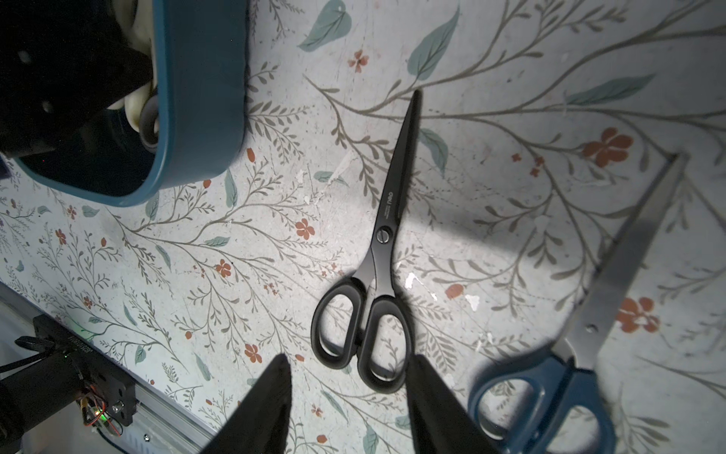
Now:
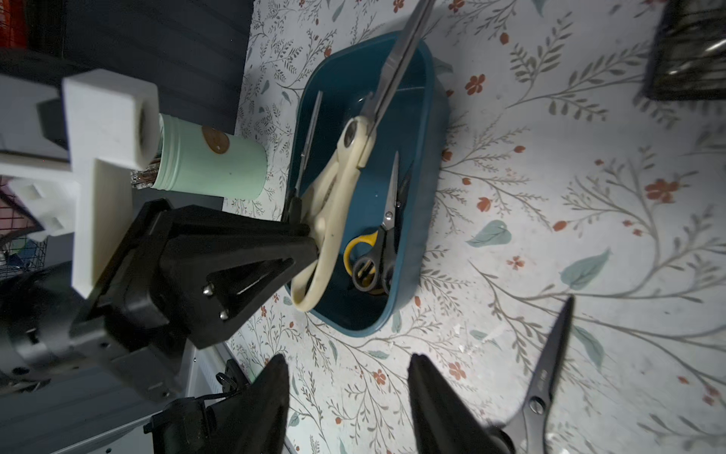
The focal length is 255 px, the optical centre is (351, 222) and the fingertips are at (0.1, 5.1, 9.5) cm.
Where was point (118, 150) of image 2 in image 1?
out of view
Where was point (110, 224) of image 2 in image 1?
out of view
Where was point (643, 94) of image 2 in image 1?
out of view
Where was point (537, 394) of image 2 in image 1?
[384, 222]
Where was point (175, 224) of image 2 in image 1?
out of view
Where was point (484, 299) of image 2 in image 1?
[327, 126]
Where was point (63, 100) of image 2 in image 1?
out of view
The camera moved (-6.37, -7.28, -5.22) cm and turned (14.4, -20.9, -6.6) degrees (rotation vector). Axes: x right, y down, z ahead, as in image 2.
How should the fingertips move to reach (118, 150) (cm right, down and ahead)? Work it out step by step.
Same point in image 1: out of view, so can't triangulate
Depth by eye ≈ 9.6 cm
Right of the camera ≈ -8.7 cm
Down from the camera ≈ -2.5 cm
From the fingertips = (right, down, depth) − fingertips = (-8.7, -2.5, 9.6) − (0.1, 5.1, 9.5) = (-8.8, -7.6, 0.1) cm
If I closed now, would that point be between the fingertips? no
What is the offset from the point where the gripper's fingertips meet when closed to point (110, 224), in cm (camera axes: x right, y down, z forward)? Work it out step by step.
Same point in image 1: out of view, so can't triangulate
Depth by eye ≈ 11.4 cm
Right of the camera = (x − centre x) × depth / focal length = (110 − 351) × 11.4 / 255 = -10.8 cm
Down from the camera = (y − centre y) × depth / focal length = (224 − 222) × 11.4 / 255 = 0.1 cm
From the fingertips = (right, down, depth) − fingertips = (-10.8, 0.1, 11.4) − (0.1, 5.1, 9.5) = (-10.9, -5.0, 1.9) cm
If I closed now, would that point be between the fingertips? no
